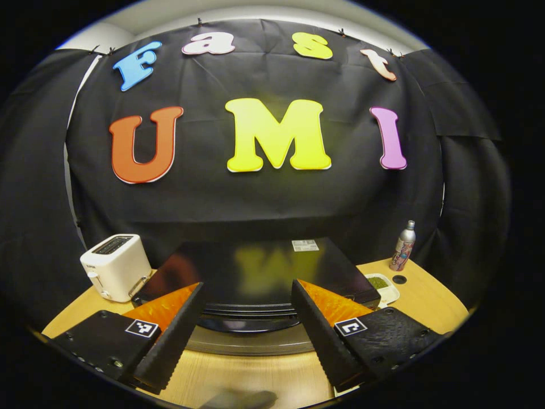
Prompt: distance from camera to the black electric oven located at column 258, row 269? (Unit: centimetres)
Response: 23.8

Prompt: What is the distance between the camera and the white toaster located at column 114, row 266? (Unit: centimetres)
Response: 26.8

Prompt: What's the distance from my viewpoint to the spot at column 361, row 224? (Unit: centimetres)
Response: 58.7

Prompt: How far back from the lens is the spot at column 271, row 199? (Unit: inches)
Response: 21.2

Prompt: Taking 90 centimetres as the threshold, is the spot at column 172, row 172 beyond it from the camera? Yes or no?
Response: No.

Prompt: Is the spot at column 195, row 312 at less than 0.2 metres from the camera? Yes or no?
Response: Yes.

